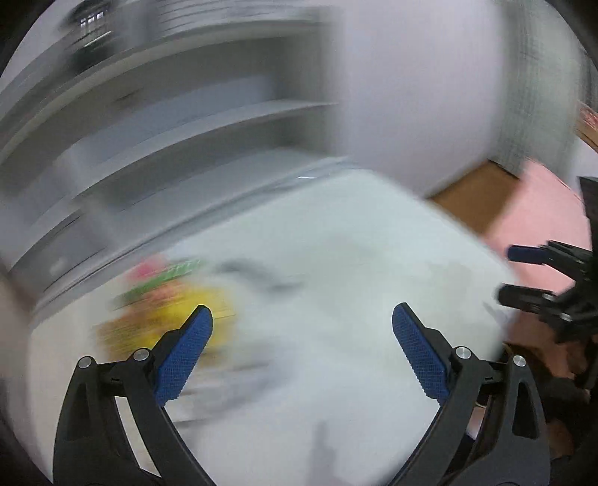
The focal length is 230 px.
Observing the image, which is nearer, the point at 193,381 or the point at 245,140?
the point at 193,381

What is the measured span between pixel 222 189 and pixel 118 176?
0.199 m

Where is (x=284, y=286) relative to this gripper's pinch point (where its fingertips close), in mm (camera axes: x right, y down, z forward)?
(-16, 14, 122)

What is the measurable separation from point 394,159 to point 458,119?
76.2cm

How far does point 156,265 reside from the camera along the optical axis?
26.1 cm

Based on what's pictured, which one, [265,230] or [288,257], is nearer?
[288,257]

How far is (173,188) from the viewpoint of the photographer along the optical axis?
1.425ft

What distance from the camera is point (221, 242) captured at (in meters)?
0.310

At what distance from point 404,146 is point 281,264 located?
0.913 m

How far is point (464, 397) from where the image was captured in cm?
4.0

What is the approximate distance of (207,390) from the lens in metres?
0.170

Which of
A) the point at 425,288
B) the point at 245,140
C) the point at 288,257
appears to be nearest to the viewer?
the point at 425,288

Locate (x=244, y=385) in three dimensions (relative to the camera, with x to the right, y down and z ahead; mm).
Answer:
(-50, 129, 176)

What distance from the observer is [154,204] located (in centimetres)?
39.8

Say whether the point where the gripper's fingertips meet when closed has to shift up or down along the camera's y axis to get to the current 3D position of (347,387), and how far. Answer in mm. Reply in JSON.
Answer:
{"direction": "down", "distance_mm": 92}

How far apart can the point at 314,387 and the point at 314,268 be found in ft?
0.449

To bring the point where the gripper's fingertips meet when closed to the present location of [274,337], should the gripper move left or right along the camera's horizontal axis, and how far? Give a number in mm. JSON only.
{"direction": "left", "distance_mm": 24}

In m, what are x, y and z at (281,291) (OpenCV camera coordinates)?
(-0.020, 0.053, 0.249)

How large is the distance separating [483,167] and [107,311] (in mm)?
3040

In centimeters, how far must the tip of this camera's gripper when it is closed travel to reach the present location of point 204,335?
5.7

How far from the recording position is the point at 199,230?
332 mm

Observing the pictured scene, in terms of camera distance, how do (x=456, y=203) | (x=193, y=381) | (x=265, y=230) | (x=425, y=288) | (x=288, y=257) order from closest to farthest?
(x=193, y=381)
(x=425, y=288)
(x=288, y=257)
(x=265, y=230)
(x=456, y=203)

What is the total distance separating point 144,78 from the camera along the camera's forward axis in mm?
271

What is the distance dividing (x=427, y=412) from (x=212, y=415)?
7.60 inches

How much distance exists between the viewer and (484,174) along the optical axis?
177.1 cm

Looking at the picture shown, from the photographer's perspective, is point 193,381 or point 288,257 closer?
point 193,381

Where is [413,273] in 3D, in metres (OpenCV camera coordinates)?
(0.138, 0.037, 0.252)
